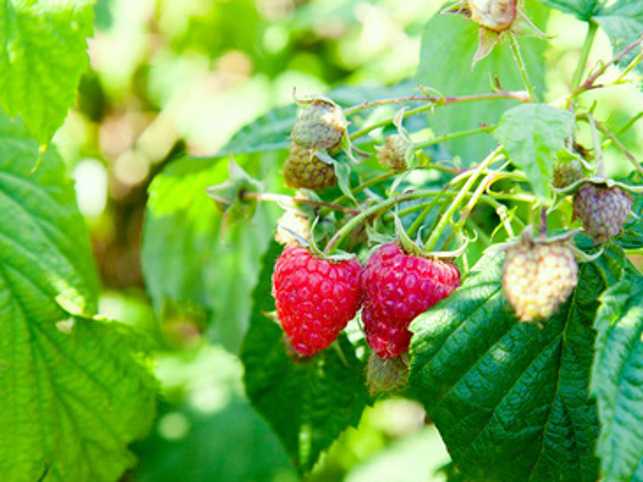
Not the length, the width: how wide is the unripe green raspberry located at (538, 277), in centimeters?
roughly 1.5 cm

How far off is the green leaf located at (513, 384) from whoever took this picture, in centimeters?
Looks like 22.8 cm.

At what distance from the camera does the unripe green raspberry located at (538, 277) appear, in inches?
The unripe green raspberry located at (538, 277) sits about 8.2 in away.

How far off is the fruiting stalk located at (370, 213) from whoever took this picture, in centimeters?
Looks like 24.0 cm.

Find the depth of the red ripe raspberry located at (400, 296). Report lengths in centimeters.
22.9 cm.

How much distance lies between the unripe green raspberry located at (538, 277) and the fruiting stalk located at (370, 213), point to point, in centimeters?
Around 4.7 cm.

